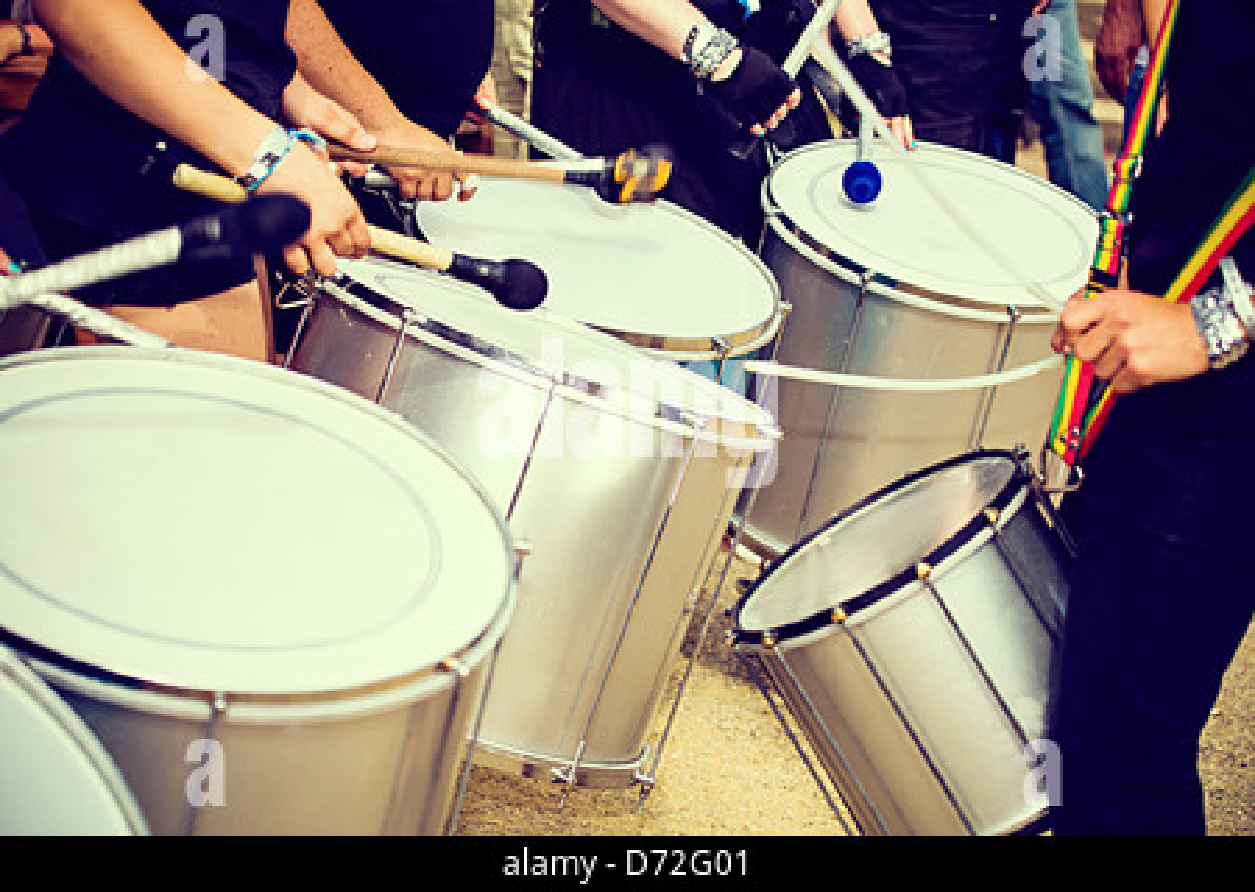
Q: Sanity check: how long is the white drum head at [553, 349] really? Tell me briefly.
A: About 45 centimeters, I think.
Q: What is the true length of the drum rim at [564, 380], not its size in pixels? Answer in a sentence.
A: I'd put the drum rim at [564, 380] at 45 centimeters.
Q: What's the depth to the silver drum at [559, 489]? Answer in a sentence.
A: I'd estimate 193 centimeters.
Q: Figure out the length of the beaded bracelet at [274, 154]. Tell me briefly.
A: Maybe 8 centimeters.
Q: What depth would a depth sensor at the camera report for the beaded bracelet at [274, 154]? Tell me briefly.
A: Somewhere near 179 centimeters.
